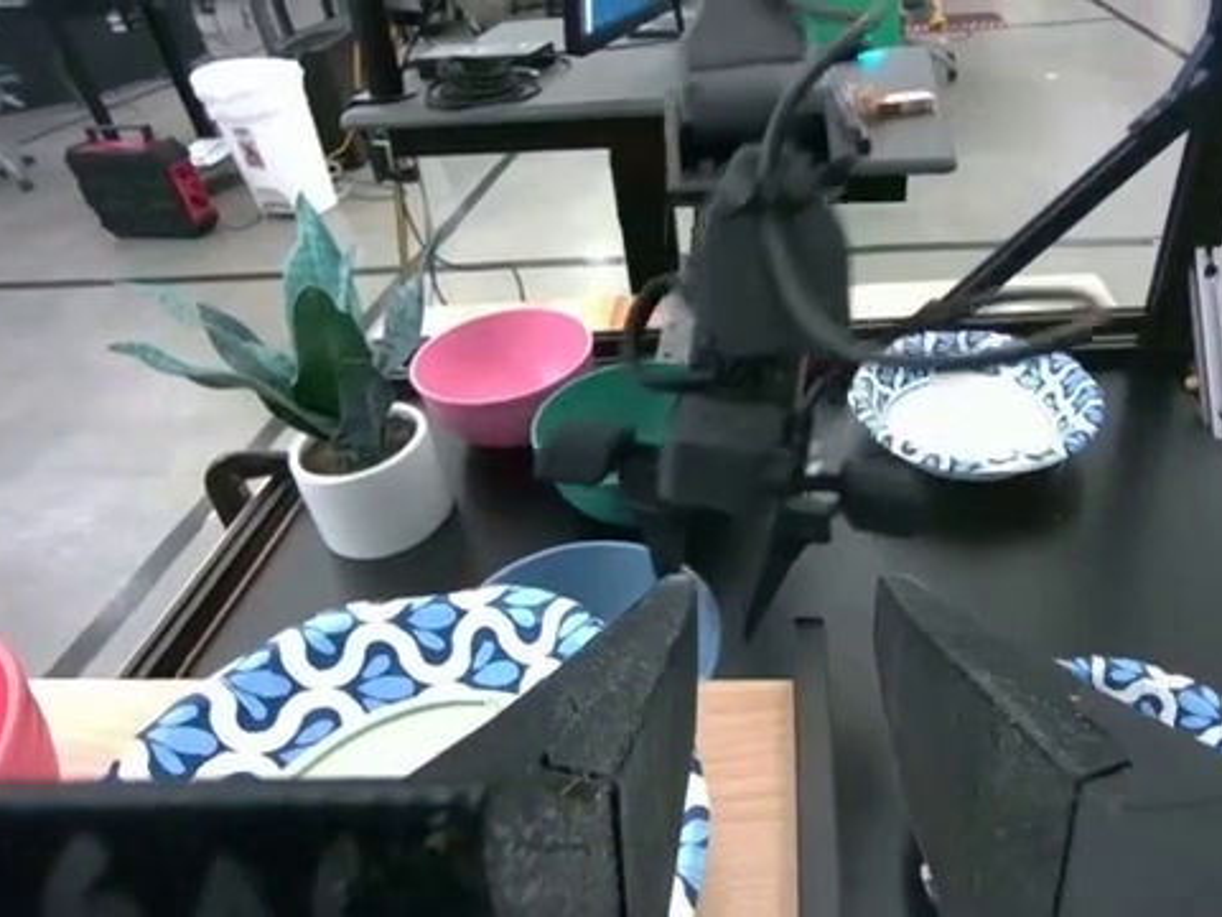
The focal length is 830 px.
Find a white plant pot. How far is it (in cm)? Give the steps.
Location: (380, 508)
Edge pixels: (309, 508), (436, 463)
Apparent size = √((436 - 309)² + (508 - 463)²) = 135 px
Real size ≈ 9.1 cm
Distance = focal length × real size / apparent size = 830 × 9.1 / 135 = 55.9 cm
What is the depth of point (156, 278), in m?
3.25
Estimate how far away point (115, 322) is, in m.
2.99
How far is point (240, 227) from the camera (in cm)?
362.7
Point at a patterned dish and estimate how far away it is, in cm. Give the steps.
Location: (380, 658)
Edge pixels: (326, 611), (364, 730)
Apparent size = √((364 - 326)² + (730 - 611)²) = 125 px
Real size ≈ 4.4 cm
Distance = focal length × real size / apparent size = 830 × 4.4 / 125 = 29.2 cm
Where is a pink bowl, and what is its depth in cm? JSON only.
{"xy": [487, 370], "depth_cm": 71.7}
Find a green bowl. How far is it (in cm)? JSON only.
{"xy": [607, 396], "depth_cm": 63.3}
